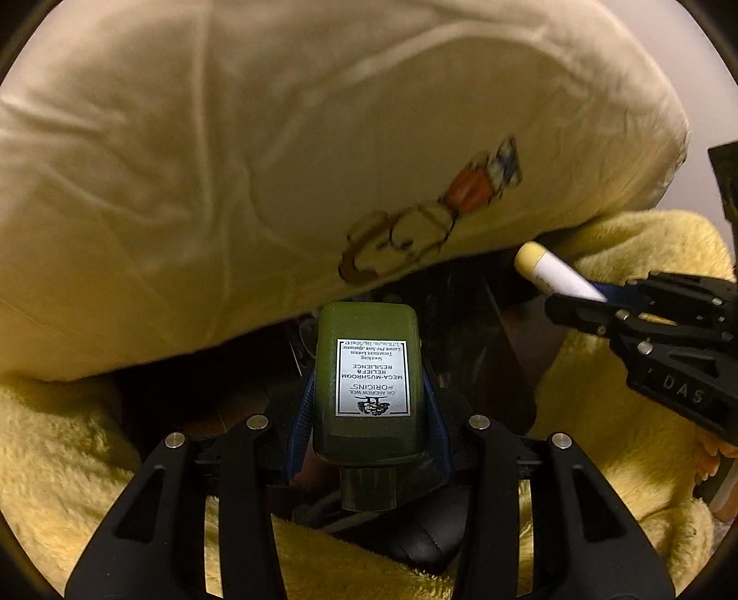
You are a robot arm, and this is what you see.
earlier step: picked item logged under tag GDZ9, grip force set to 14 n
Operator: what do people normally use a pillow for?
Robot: resting their head on
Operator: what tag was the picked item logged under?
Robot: GDZ9
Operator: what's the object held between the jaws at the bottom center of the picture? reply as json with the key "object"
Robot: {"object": "green bottle"}
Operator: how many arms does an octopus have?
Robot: eight
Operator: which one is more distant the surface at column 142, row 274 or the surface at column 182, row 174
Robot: The surface at column 142, row 274.
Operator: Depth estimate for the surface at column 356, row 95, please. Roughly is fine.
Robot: 6 centimeters.
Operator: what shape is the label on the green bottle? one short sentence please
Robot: the label is rectangular.
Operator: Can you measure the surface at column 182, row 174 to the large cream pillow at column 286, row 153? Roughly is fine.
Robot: 3 centimeters.
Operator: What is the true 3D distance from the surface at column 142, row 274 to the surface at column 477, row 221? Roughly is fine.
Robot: 18 centimeters.
